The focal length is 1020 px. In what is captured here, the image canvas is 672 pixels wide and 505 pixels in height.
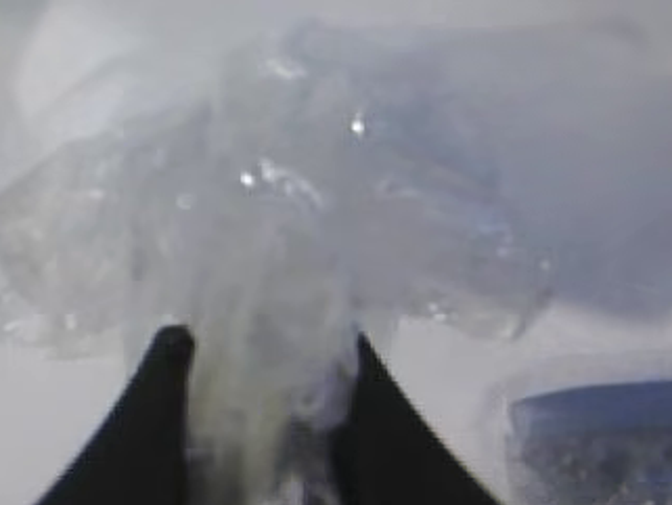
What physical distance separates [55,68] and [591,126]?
0.246 feet

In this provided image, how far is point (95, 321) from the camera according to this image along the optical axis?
0.514 ft

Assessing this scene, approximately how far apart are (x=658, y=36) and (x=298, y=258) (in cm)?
5.4

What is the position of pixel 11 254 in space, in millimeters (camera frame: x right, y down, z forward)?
(-50, 0, 158)

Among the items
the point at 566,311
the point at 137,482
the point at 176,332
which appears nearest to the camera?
the point at 137,482

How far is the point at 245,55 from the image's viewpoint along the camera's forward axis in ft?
0.449

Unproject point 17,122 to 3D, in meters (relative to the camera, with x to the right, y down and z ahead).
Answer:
(-0.048, -0.019, 0.150)

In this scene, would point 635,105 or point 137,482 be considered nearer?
point 137,482

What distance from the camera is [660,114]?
0.127 metres

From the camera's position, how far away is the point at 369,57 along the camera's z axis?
0.435 feet

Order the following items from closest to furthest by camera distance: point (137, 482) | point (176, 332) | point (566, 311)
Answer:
point (137, 482)
point (176, 332)
point (566, 311)

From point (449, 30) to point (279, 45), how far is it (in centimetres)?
2.3

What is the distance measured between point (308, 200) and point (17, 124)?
0.047m

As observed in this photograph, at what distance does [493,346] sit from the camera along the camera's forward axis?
0.466 feet

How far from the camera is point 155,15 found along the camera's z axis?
138mm

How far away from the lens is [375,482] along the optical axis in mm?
87

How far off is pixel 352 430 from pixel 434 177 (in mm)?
49

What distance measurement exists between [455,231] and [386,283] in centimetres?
1.2

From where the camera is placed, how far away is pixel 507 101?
0.130m

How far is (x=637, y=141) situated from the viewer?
12.8 cm

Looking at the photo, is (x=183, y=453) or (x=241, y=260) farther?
(x=241, y=260)

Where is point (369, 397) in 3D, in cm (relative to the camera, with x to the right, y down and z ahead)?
(0.3, 1.4, 10.1)

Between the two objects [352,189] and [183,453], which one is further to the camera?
[352,189]
